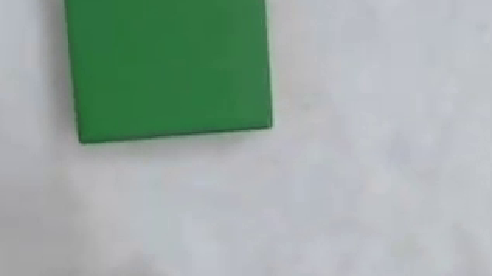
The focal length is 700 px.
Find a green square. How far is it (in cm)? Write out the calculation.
Position in the image: (165, 33)
Edge pixels: (68, 44), (267, 27)
Span in the image = sqrt((267 - 68)^2 + (44 - 27)^2) = 200 px
Real span: about 3.5 cm
Depth = focal length * real span / span in the image = 700 * 3.5 / 200 = 12.2 cm
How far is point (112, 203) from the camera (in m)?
0.14
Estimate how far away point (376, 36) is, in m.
0.13
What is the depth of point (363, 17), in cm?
13.2
